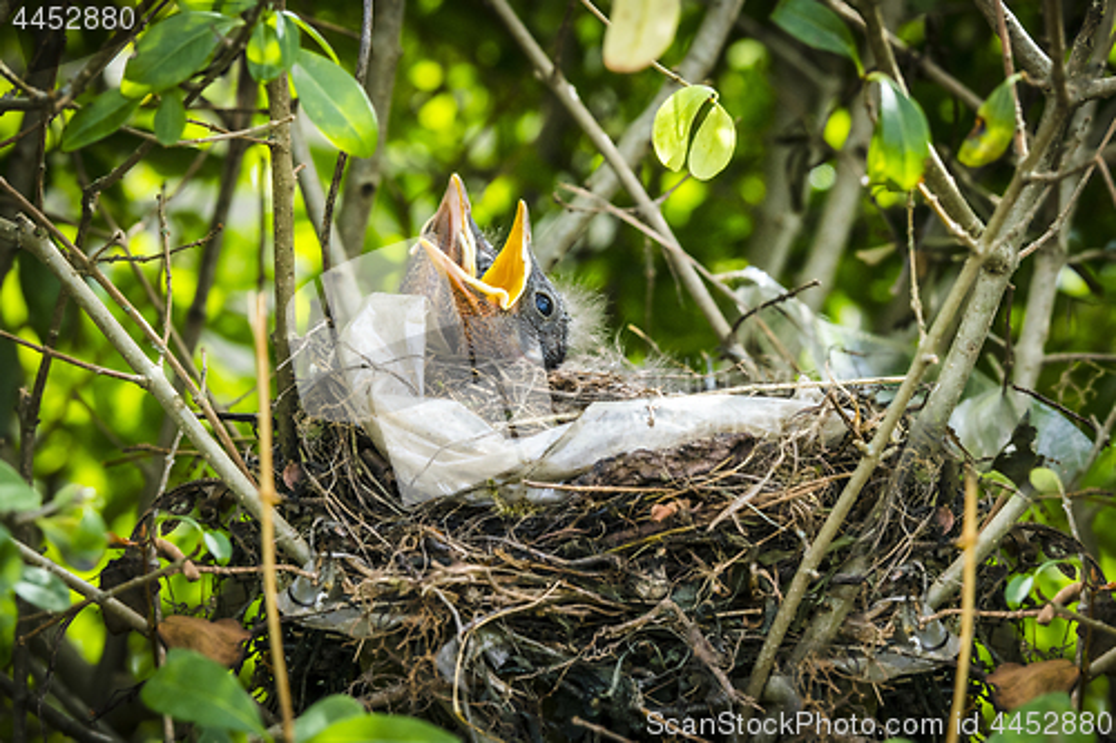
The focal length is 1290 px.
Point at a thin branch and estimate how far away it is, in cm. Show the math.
Location: (282, 266)
Opposite edges: (282, 3), (286, 458)
Apparent size = √((286 - 282)² + (458 - 3)²) = 455 px
Physical size ≈ 10.7 cm
Distance from the camera = focal length · physical size / apparent size = 1290 · 10.7 / 455 = 30.3 cm
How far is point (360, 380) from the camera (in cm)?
35.8
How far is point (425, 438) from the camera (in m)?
0.346
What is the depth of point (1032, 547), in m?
0.344
